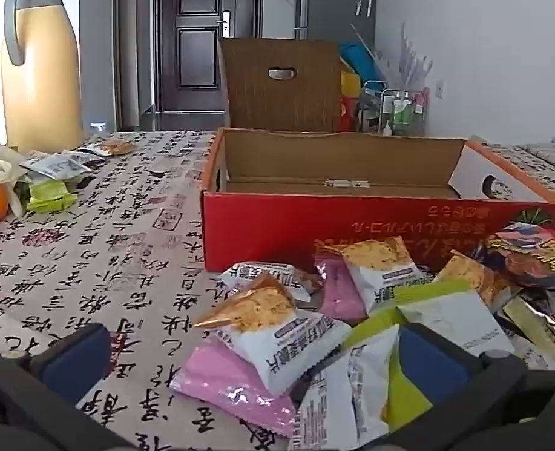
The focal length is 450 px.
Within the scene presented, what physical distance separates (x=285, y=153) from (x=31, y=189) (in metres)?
0.315

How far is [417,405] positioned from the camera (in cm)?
20.5

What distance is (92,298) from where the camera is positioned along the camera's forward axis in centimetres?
32.6

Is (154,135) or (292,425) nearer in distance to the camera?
(292,425)

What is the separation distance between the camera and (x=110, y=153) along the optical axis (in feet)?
2.178

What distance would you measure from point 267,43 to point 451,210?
44.28 inches

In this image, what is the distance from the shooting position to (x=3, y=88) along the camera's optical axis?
2.042ft

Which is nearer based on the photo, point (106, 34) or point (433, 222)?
point (433, 222)

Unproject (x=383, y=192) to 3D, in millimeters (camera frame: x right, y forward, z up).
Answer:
(134, 561, 41)

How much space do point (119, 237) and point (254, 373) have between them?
0.247 metres

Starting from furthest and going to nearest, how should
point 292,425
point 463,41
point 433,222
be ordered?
point 463,41 → point 433,222 → point 292,425

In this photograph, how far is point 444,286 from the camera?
28.1cm

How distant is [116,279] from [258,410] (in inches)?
7.28

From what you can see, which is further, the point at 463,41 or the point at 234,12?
the point at 234,12

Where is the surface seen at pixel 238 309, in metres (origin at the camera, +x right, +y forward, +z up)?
(-0.021, 0.242, -0.046)

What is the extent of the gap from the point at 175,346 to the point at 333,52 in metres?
1.299

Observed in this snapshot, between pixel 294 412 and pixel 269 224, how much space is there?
6.54 inches

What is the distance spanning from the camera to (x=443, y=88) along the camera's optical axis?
201.9 cm

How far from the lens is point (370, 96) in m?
2.388

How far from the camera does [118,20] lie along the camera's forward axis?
3561 mm

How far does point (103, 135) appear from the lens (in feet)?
2.619

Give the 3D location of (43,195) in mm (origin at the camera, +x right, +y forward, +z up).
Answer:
(-263, 462, 33)

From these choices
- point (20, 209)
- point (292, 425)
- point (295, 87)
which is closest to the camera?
point (292, 425)
